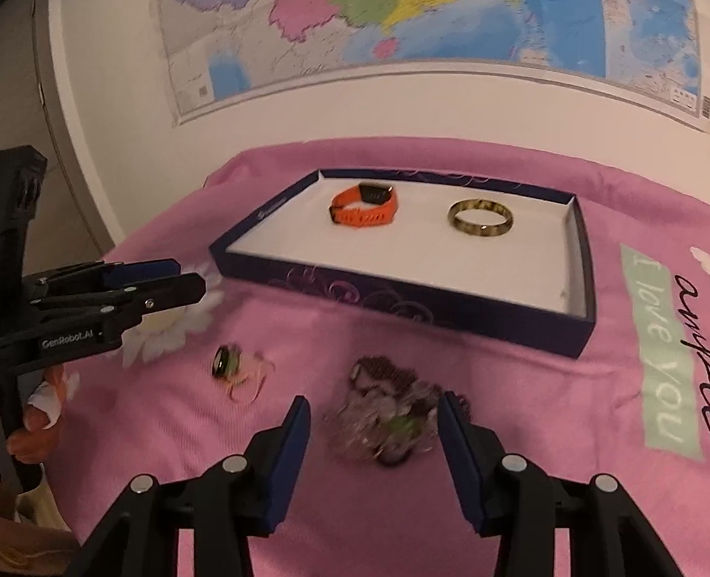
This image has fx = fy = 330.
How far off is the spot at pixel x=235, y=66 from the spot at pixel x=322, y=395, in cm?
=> Around 57cm.
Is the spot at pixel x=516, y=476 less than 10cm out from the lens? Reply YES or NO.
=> YES.
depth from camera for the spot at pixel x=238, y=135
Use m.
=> Around 0.55m.
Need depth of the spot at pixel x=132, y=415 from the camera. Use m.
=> Around 0.17m.
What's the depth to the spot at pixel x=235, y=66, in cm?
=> Around 45cm.
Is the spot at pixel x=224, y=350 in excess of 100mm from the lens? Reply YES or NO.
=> YES.
